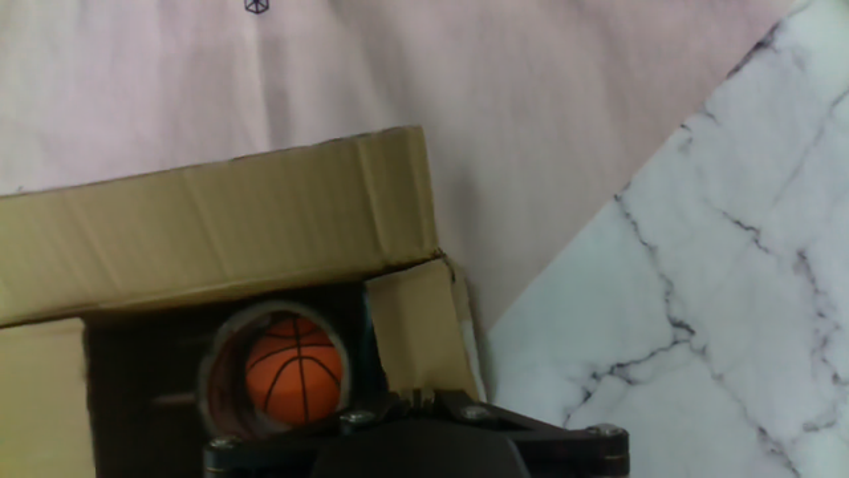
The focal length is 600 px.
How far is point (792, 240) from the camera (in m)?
0.374
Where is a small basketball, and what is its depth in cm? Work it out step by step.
Pixel: (293, 367)
Edges: (249, 396), (337, 352)
Size in pixels = √((337 − 249)² + (396 − 352)²) = 98 px
Real size ≈ 5.6 cm
Depth = focal length × real size ÷ size in pixels = 600 × 5.6 ÷ 98 = 34.3 cm
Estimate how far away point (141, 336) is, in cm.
36.8
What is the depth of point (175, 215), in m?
0.233
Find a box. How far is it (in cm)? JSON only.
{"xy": [299, 218], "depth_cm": 23.7}
